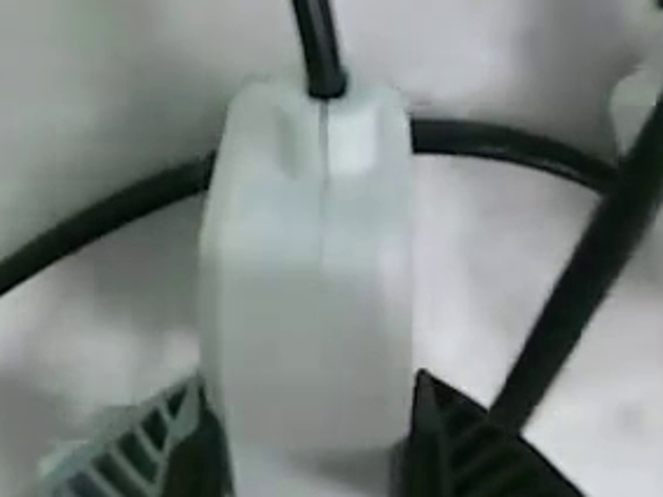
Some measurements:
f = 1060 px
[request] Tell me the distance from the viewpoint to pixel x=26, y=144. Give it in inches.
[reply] around 4.9 inches
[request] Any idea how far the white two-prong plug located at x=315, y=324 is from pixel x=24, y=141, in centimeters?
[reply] around 4.4 centimeters
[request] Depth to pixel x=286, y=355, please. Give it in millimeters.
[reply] around 106 millimeters
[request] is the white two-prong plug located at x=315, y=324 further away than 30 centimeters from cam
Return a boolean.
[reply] false
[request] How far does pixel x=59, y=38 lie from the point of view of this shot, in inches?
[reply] around 4.6 inches
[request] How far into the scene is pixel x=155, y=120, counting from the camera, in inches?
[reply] around 4.8 inches
